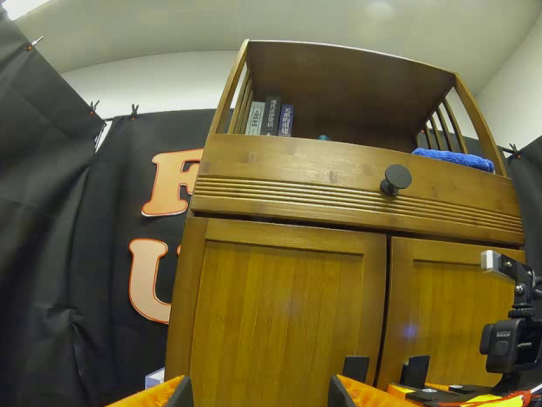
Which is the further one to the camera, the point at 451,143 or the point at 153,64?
the point at 153,64

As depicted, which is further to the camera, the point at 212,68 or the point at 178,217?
the point at 212,68

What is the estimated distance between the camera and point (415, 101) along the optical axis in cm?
73.7

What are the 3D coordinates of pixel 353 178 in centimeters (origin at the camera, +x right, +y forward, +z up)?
(11.9, 39.0, 4.4)

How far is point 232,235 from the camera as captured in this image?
35.0cm

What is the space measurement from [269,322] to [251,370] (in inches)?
2.95

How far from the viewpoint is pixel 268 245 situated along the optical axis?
0.345m

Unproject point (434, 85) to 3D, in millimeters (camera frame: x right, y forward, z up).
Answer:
(481, 657, 420)

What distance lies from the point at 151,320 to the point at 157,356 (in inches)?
5.79

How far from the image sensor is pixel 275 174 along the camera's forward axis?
0.394 m

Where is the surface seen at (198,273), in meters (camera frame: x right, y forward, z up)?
(-0.091, 0.327, -0.098)

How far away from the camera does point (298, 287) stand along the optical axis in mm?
324

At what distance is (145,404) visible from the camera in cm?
8.3

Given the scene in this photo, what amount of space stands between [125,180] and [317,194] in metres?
0.904

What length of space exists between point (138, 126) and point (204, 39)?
4.675 feet

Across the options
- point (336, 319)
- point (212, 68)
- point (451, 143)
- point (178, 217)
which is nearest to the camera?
point (336, 319)

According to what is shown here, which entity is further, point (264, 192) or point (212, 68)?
point (212, 68)

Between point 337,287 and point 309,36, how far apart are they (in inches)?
85.98

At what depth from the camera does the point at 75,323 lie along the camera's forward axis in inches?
28.48

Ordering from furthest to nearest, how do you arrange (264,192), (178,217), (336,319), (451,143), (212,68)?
(212,68)
(178,217)
(451,143)
(264,192)
(336,319)

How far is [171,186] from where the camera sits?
97.0 centimetres

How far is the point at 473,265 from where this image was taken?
1.071ft

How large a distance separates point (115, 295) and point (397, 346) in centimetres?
92.1
